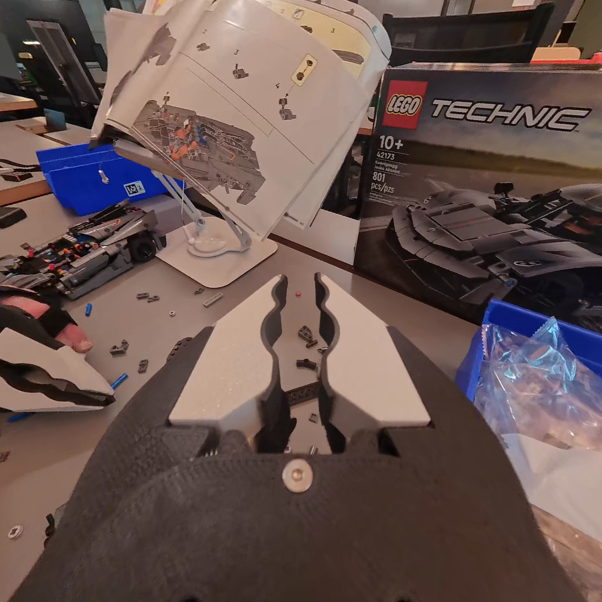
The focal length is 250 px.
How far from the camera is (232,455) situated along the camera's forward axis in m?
0.053

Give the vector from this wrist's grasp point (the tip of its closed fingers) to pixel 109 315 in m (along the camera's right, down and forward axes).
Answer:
(-0.283, 0.037, 0.219)

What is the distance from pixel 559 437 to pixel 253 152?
13.37 inches

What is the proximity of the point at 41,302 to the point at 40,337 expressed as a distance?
58 millimetres

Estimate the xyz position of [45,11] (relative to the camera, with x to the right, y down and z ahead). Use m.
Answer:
(-4.010, -4.552, 3.966)

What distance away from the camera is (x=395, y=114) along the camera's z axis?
278 millimetres

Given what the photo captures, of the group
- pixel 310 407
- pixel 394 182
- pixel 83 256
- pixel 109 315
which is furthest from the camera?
pixel 83 256

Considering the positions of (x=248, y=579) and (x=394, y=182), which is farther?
(x=394, y=182)

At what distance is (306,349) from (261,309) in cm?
23.3

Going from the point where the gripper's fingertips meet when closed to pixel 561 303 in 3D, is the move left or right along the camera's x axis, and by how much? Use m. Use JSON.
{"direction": "right", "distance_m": 0.285}

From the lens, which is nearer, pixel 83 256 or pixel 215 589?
pixel 215 589

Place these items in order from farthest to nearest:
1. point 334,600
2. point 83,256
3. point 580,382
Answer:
point 83,256, point 580,382, point 334,600

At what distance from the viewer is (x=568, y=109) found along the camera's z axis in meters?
0.202

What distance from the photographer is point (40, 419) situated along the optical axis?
266 millimetres

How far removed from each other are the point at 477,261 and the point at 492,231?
4.0 centimetres

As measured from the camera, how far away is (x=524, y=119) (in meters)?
0.220

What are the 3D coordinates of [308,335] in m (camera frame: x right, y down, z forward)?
(0.009, 0.045, 0.335)

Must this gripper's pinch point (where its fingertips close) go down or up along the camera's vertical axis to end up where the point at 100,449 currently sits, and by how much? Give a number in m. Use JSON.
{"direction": "down", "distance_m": 0.048}

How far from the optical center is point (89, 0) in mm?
4690

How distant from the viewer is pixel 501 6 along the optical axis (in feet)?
13.313

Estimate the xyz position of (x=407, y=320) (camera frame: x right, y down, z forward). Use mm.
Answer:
(152, 28, 360)

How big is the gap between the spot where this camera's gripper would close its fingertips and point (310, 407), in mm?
178

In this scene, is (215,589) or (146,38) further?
(146,38)

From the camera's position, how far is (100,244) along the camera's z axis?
1.346 ft

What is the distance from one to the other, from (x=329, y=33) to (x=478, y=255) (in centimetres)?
28.5

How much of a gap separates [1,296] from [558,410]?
1.510 ft

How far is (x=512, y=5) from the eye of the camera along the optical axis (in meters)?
3.954
